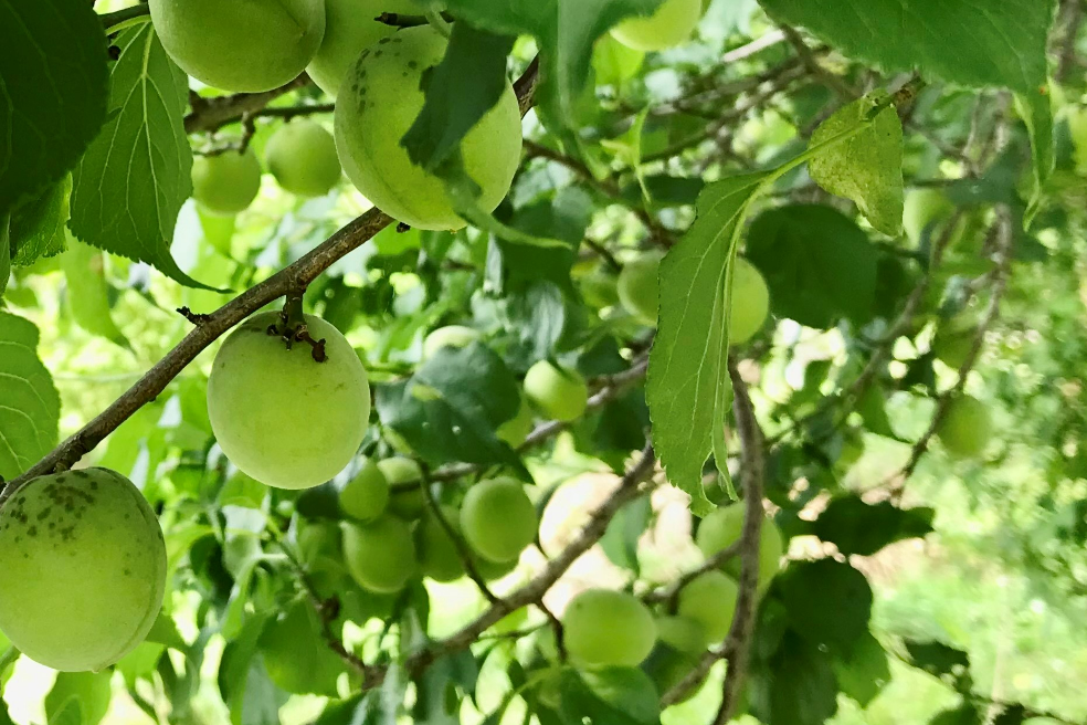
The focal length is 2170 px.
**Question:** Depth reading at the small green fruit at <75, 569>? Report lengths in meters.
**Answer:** About 0.395 meters

